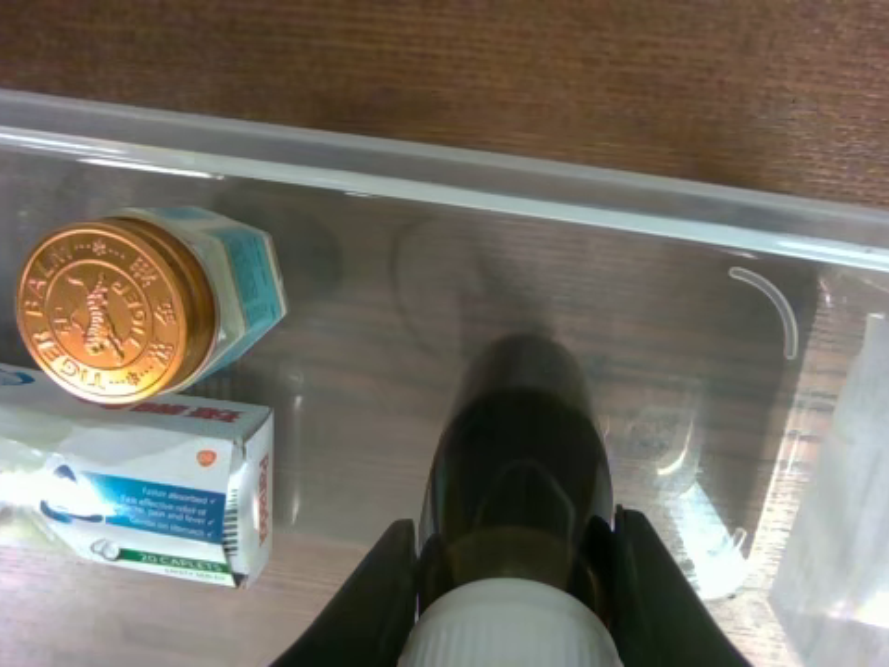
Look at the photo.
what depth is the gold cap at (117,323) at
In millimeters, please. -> The depth is 124 millimeters.
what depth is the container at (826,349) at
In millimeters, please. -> The depth is 169 millimeters.
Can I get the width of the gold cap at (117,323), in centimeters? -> Maybe 4.0 centimeters.
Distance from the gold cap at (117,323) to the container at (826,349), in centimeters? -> 17.9 centimeters or so.
